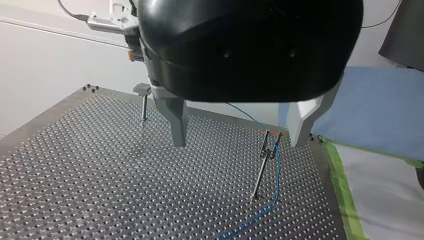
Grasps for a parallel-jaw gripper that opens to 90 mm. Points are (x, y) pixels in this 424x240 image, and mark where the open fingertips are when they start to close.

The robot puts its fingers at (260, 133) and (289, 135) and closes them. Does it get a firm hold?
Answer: No

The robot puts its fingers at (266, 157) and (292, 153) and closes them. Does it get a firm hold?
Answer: No

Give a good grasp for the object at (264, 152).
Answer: [[255, 144], [286, 145]]

